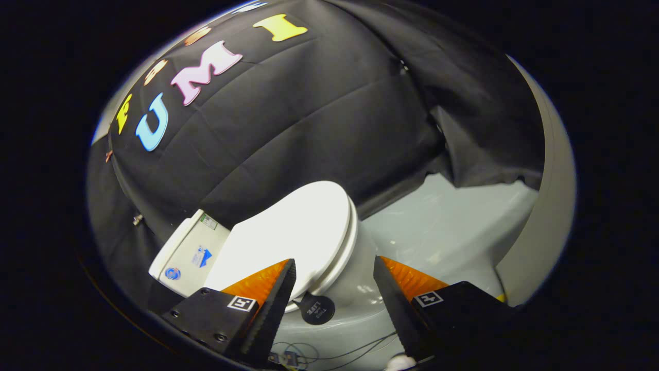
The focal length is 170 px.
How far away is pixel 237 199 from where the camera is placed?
717 mm

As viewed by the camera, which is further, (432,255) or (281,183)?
(281,183)

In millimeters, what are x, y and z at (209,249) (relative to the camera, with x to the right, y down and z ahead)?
(-402, 213, 407)

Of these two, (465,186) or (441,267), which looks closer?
(441,267)

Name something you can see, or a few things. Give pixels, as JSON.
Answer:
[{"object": "white toilet", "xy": [354, 267]}]

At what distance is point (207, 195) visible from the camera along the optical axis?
2.203ft

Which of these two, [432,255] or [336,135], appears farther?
[336,135]

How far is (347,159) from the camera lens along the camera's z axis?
2.366 feet

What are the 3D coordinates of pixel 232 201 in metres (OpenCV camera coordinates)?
(-0.494, 0.050, 0.716)

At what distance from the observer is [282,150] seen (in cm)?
65.4

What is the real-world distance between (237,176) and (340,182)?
475 millimetres

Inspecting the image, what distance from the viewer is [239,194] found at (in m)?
0.707

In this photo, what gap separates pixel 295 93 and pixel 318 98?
0.318 ft

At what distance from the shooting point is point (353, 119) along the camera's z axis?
63.6cm

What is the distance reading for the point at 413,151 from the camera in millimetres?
753

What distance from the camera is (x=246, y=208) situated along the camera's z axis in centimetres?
74.9

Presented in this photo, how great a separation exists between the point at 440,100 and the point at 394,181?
519mm

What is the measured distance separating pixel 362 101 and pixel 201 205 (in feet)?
3.176
